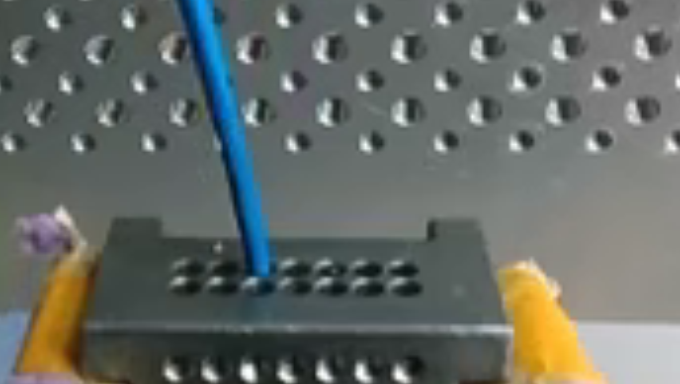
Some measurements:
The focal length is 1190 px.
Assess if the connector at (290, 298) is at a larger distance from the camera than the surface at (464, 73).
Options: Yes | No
No
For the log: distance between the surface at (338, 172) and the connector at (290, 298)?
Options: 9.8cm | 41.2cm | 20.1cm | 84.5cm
20.1cm
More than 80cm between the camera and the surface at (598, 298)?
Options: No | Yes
No
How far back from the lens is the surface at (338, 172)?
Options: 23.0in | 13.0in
13.0in
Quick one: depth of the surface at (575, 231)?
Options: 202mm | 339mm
339mm
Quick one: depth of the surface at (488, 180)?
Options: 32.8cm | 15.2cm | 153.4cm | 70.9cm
32.8cm
